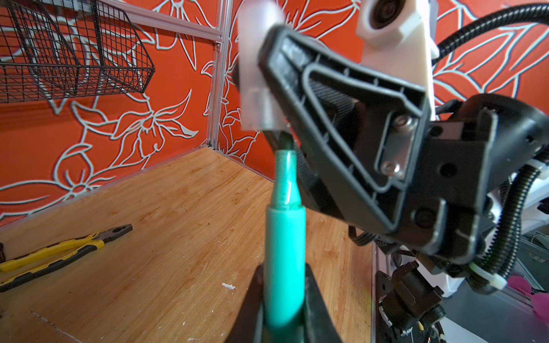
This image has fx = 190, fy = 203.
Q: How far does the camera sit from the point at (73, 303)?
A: 31.3 cm.
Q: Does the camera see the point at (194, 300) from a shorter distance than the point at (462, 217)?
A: No.
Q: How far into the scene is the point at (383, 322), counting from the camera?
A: 41.1 cm.
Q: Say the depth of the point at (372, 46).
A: 12.8 cm.
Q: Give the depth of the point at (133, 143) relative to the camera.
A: 56.9 cm.
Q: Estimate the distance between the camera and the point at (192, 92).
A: 69.1 cm.
